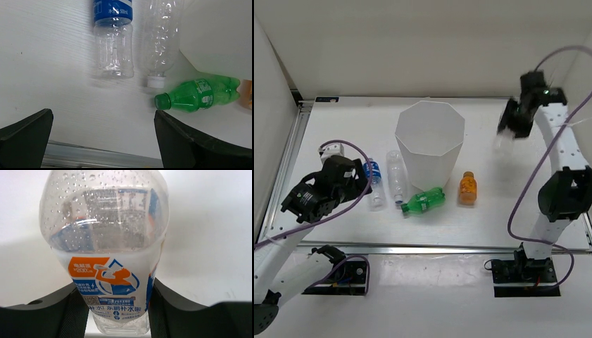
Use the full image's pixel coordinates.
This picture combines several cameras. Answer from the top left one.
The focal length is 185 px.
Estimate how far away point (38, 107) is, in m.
0.326
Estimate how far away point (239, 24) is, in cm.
22.4
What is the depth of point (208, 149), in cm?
6.9
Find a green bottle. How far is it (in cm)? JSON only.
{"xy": [197, 95], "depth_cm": 31.8}
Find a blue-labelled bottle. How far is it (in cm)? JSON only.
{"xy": [112, 30], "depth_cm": 30.9}
